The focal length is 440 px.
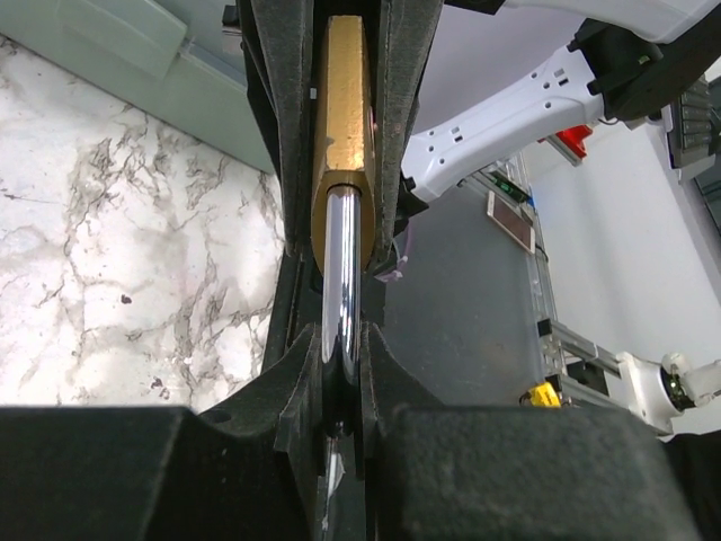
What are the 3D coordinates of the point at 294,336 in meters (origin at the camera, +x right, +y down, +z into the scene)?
(-0.077, 0.067, 0.489)

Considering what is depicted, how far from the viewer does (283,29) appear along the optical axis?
0.119 meters

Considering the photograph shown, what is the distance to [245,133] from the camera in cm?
48.2

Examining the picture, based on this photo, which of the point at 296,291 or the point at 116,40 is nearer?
the point at 116,40

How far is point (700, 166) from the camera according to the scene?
2.189 feet

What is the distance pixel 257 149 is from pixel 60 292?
0.251 meters

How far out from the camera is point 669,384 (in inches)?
35.60

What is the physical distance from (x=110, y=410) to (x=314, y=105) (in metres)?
0.110

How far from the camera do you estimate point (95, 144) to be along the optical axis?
425 millimetres

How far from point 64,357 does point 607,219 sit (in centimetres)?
270.3

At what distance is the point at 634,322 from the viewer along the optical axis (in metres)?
2.178

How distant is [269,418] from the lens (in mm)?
69

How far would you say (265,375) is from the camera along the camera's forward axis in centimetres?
9.5

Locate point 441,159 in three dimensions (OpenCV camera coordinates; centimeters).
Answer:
(7.9, -12.0, 45.6)

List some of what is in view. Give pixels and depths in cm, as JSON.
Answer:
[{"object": "chrome shackle", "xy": [341, 271], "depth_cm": 10.4}]

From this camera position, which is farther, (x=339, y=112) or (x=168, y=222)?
(x=168, y=222)

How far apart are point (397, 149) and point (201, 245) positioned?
14.71 inches

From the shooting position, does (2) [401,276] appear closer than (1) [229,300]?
No
